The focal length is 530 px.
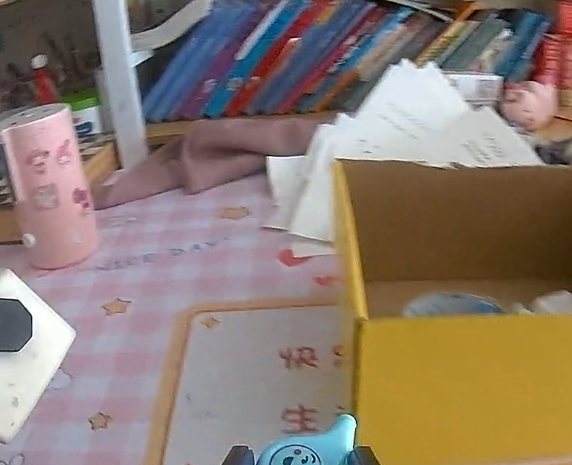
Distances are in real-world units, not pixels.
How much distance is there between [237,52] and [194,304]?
480mm

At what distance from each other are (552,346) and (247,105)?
0.67m

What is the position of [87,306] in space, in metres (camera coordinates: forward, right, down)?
(0.476, -0.185, 0.064)

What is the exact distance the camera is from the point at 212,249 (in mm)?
550

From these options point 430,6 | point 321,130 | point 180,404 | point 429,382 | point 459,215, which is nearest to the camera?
point 429,382

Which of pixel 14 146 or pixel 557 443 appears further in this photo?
pixel 14 146

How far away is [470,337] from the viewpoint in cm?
24.6

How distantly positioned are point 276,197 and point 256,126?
0.434 ft

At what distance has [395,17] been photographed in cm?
76.7

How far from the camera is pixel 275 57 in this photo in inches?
31.66

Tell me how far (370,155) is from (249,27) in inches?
11.28

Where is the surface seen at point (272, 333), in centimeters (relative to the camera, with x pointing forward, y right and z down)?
(42.5, -1.0, 8.0)

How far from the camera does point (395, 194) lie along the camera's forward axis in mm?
429

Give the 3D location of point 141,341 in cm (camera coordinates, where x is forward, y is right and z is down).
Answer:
(42.5, -11.9, 8.7)

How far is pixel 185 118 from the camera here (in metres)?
0.85

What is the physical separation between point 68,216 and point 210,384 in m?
0.26

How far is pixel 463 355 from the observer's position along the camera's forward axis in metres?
0.25

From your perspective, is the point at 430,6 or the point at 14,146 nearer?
the point at 14,146

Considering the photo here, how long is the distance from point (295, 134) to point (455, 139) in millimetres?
220

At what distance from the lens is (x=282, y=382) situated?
1.232 feet

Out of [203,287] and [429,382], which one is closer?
[429,382]

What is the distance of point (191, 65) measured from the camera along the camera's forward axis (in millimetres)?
814

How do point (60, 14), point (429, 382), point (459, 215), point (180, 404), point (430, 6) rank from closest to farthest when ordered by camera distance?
point (429, 382) → point (180, 404) → point (459, 215) → point (430, 6) → point (60, 14)
